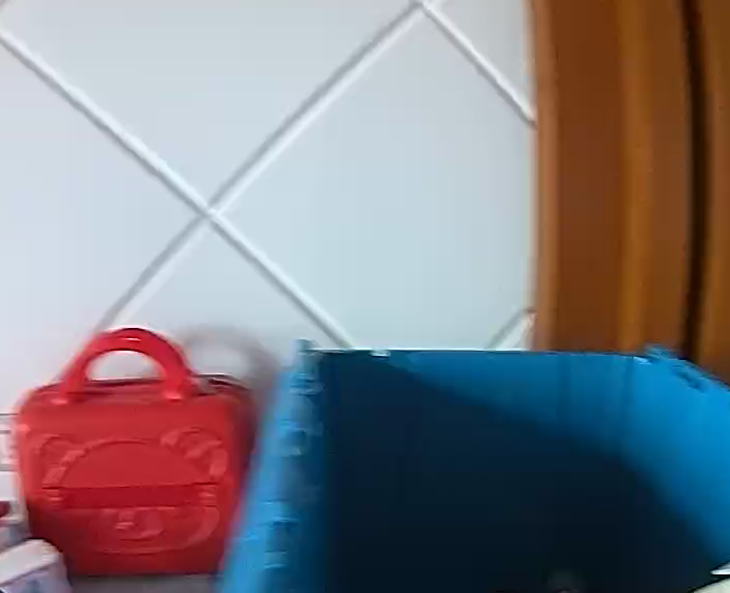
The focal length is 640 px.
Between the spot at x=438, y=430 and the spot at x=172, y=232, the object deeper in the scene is the spot at x=172, y=232.
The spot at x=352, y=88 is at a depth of 33 inches.
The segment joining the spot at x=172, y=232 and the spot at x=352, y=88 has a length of 12 inches.
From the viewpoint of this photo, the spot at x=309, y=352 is 24 inches away.
